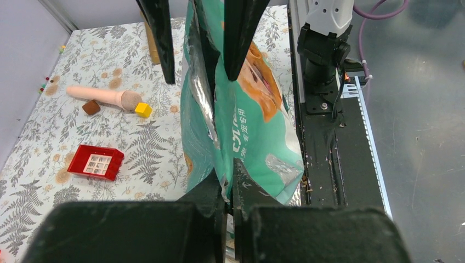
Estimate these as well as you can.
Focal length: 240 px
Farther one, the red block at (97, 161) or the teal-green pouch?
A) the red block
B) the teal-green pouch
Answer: A)
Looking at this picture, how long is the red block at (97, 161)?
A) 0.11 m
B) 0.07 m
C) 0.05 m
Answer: A)
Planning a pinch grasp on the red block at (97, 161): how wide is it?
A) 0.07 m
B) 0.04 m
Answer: A)
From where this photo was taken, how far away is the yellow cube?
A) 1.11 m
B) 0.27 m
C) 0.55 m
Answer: C)
